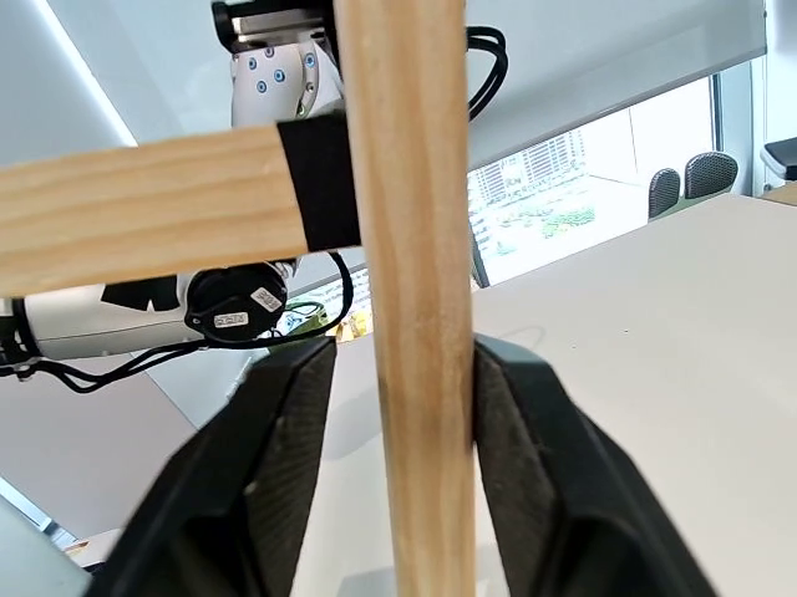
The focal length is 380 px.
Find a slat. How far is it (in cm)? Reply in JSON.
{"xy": [189, 204], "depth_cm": 9.4}
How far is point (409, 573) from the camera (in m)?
0.105
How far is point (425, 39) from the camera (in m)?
0.071
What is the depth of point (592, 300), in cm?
48.2
